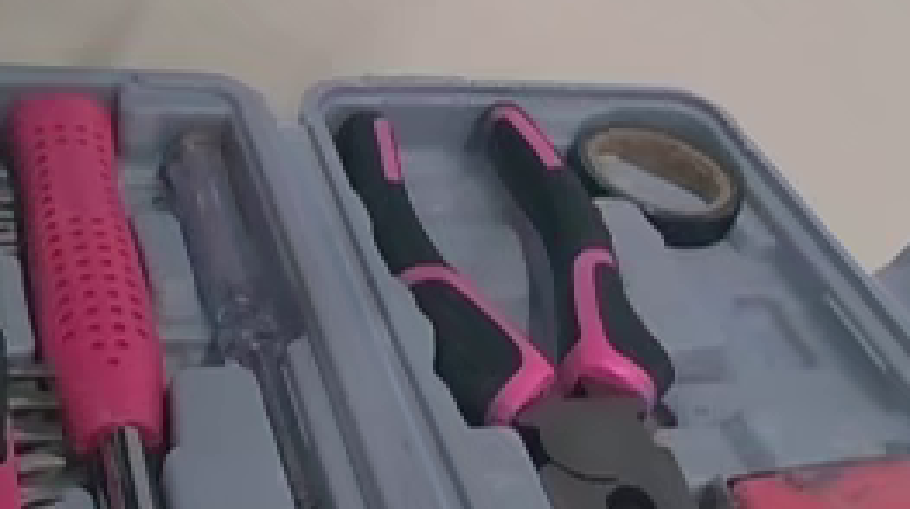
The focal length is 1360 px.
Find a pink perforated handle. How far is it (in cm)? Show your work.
Position in the image: (91, 309)
Edges: (31, 288), (139, 265)
Apparent size = √((139 − 31)² + (288 − 265)²) = 110 px
Actual size ≈ 2.1 cm
Depth = focal length × actual size / apparent size = 1360 × 2.1 / 110 = 26.0 cm
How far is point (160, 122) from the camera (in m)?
0.31
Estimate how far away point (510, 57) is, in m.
0.40
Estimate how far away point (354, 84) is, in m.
0.33
